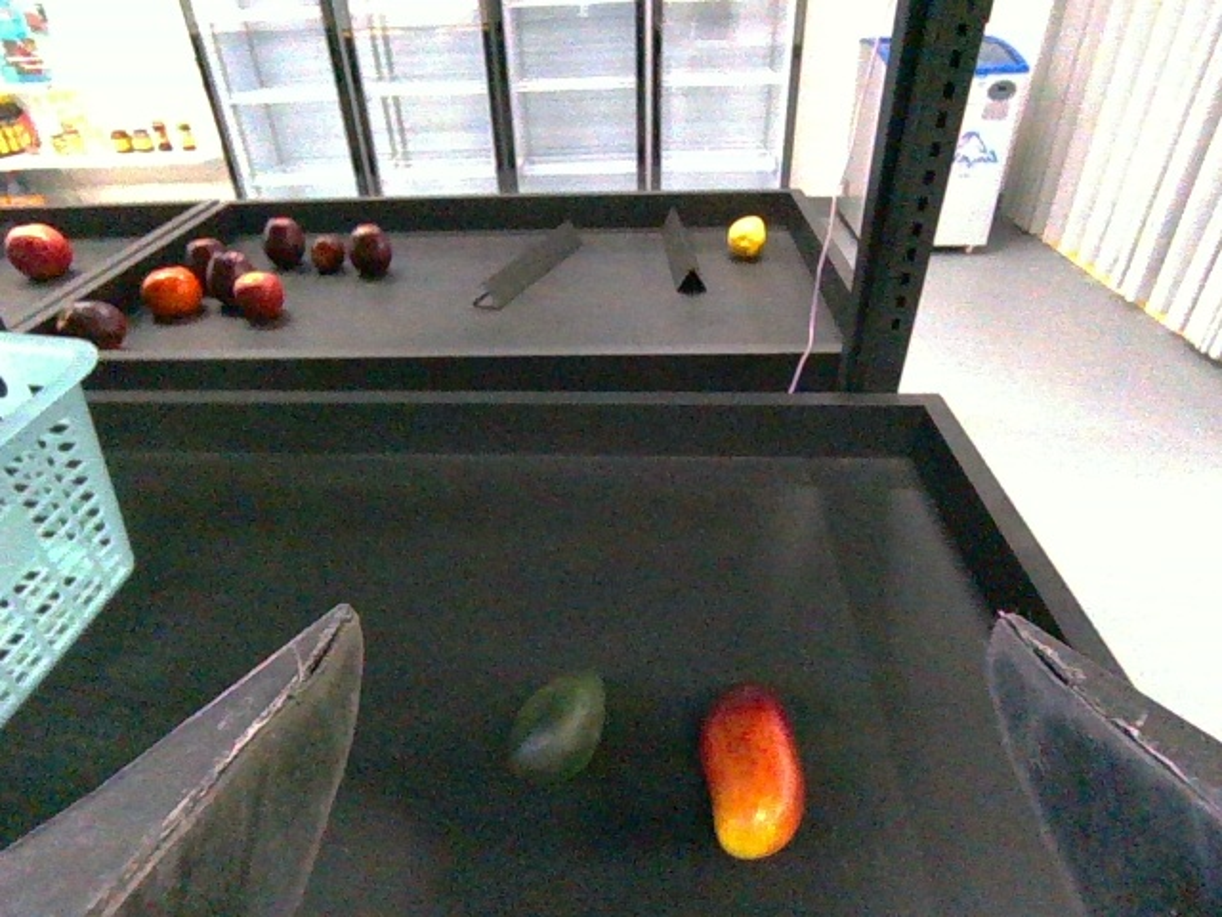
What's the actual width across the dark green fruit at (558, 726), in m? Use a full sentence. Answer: To grasp the dark green fruit at (558, 726), the gripper must open about 0.061 metres.
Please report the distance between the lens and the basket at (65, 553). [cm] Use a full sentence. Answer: The estimated depth of the basket at (65, 553) from the camera is 56.7 centimetres.
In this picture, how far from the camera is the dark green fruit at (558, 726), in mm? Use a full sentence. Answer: From the viewpoint of this photo, the dark green fruit at (558, 726) is 511 millimetres away.
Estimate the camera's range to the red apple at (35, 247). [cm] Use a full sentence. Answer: The red apple at (35, 247) has a depth from the camera of 135.2 centimetres.
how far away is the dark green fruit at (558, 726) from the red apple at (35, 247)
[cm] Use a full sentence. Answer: Going straight from the red apple at (35, 247) to the dark green fruit at (558, 726) covers 142.5 centimetres.
